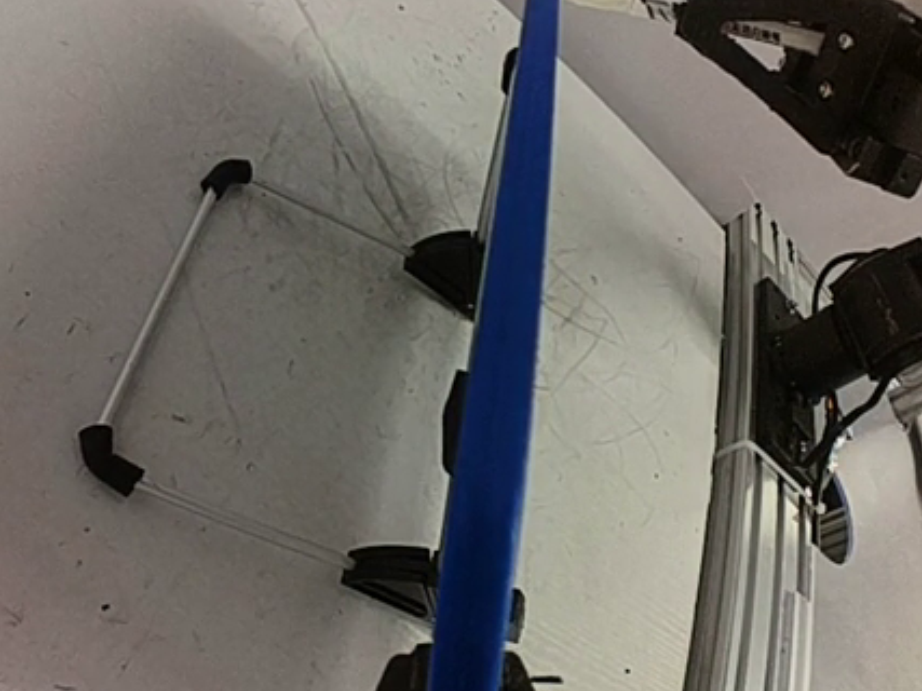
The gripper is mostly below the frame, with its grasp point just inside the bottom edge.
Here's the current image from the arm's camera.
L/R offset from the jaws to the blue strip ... Right 0.2 cm
